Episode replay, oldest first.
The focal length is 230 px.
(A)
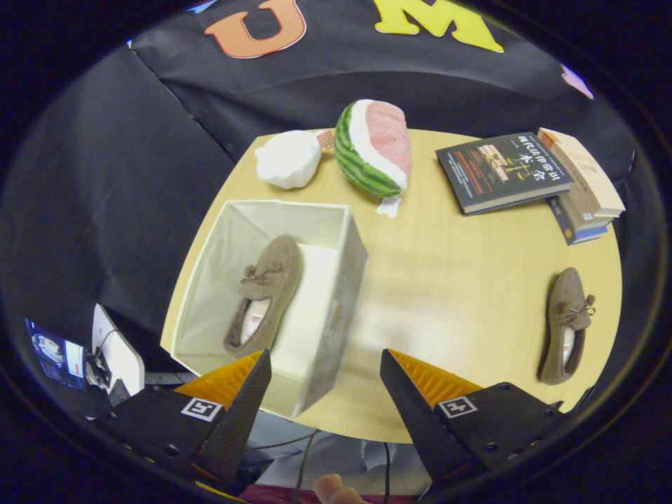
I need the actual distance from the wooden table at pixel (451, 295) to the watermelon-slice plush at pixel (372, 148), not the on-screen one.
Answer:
30.6 centimetres
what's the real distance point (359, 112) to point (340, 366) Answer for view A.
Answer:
52.6 centimetres
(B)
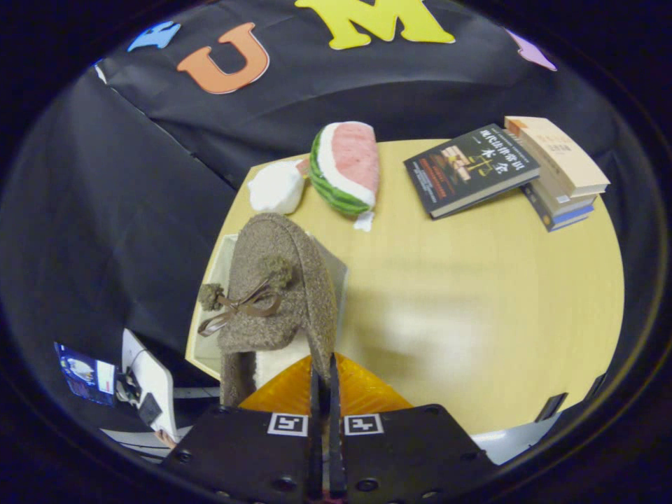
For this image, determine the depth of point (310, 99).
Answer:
54.6 centimetres
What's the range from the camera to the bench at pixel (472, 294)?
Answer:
33.3 centimetres
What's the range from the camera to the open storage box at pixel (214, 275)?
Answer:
36.3 centimetres
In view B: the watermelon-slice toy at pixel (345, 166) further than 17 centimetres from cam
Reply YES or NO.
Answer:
YES
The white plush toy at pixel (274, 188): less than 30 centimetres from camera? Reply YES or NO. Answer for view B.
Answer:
NO
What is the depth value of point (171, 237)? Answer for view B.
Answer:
83.0 centimetres
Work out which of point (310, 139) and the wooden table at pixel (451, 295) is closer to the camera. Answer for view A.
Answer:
The wooden table at pixel (451, 295)
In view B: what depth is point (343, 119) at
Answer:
60.9 centimetres
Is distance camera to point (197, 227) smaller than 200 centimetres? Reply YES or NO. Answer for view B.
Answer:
YES
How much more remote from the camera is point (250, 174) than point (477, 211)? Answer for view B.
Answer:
38.0 centimetres
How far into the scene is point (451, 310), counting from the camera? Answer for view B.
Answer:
33.6 centimetres
